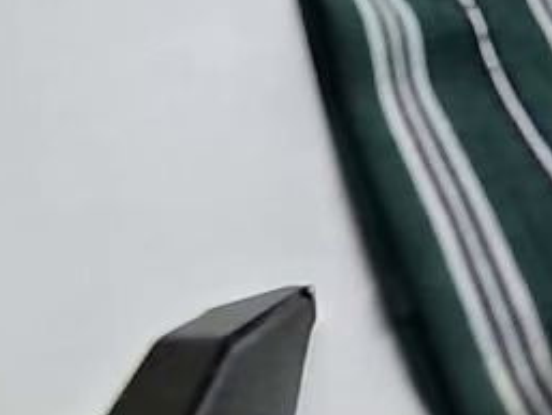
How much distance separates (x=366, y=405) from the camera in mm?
101

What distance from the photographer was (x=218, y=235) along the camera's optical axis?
118mm

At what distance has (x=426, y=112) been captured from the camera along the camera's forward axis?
0.111 meters

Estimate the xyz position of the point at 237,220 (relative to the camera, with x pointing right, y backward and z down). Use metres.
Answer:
(-0.006, -0.119, 0.002)

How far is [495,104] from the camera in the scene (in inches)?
4.32

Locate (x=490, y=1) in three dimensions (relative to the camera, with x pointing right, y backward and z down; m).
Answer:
(0.040, -0.119, -0.039)

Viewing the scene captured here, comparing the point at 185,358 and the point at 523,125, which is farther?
the point at 523,125

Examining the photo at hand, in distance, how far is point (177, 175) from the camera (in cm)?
12.4

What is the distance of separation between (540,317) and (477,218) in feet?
0.062

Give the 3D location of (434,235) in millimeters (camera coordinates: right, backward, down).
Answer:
(25, -101, 4)

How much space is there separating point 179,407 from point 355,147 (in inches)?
2.42

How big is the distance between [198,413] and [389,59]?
0.074 metres

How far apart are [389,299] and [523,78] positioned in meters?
0.047

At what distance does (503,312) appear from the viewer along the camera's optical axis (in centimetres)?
9.3

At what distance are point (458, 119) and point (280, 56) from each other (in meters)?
0.040

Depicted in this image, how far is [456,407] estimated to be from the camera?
9.2cm

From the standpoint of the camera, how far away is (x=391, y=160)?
10.9cm

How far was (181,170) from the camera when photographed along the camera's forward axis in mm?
124

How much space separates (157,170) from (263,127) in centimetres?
2.0

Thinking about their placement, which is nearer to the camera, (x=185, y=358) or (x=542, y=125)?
(x=185, y=358)
